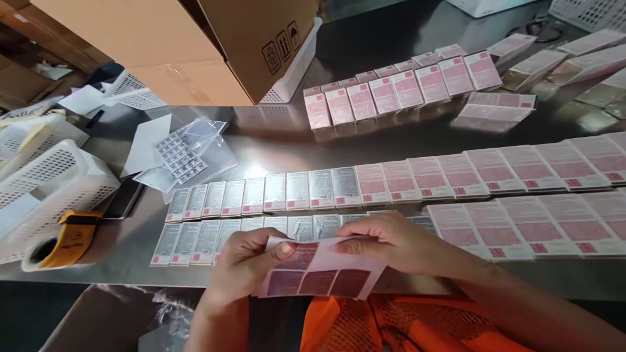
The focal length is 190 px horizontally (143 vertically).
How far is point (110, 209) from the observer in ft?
1.722

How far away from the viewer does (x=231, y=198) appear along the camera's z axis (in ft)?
1.303

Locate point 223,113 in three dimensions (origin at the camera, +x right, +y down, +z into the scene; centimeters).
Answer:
(-38.0, -35.1, 76.5)

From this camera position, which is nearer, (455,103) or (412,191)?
(412,191)

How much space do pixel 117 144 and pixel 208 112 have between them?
0.502 m

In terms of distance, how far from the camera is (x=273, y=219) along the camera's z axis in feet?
1.157

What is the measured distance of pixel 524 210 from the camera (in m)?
0.283

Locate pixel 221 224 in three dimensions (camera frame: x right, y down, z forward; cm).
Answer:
(-18.5, 12.8, 37.3)

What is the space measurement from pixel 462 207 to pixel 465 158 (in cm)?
11.3

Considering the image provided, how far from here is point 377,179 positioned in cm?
34.6

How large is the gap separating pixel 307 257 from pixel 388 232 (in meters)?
0.098

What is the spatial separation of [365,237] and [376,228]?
31mm

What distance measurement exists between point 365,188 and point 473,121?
322mm

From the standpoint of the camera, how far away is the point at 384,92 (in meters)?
0.416

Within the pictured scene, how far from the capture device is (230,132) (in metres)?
0.684

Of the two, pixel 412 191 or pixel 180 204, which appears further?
pixel 180 204

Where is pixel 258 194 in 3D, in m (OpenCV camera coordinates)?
(-0.113, 0.051, 0.387)

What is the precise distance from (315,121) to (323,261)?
375mm

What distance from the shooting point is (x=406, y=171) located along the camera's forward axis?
34.3 centimetres

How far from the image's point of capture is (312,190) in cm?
36.4
